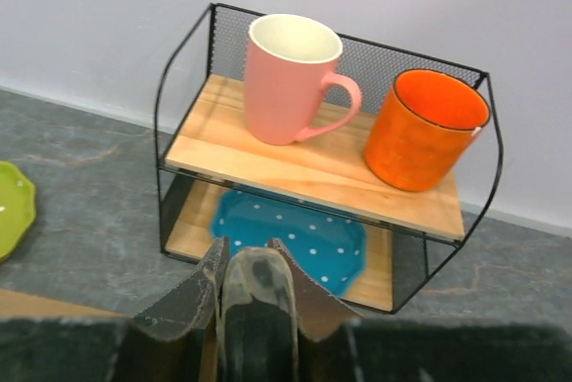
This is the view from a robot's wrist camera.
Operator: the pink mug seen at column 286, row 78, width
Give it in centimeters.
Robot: 9.5 centimeters
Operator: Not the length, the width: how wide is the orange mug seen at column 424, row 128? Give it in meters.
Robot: 0.080 meters
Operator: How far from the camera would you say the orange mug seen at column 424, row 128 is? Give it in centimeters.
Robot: 31.7 centimeters
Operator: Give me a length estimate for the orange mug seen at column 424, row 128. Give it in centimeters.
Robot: 11.7 centimeters
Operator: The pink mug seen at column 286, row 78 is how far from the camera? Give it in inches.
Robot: 12.7 inches
